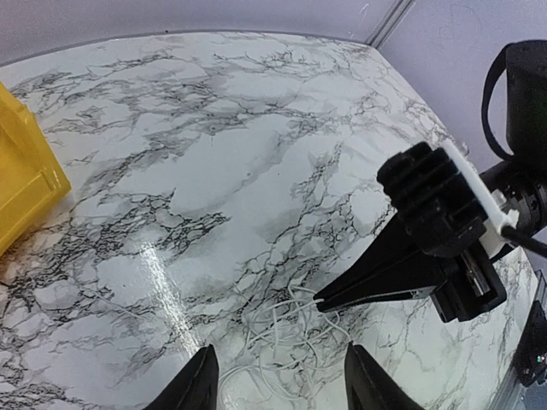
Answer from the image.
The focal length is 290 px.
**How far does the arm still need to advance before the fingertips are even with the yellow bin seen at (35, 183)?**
The yellow bin seen at (35, 183) is 0.094 meters ahead.

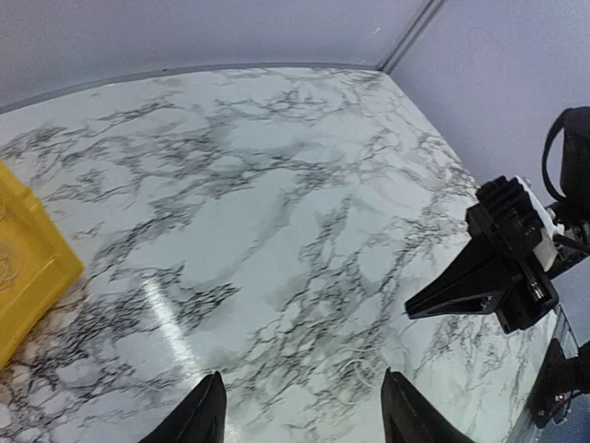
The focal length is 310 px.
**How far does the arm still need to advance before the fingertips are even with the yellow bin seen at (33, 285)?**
The yellow bin seen at (33, 285) is 0.074 meters ahead.

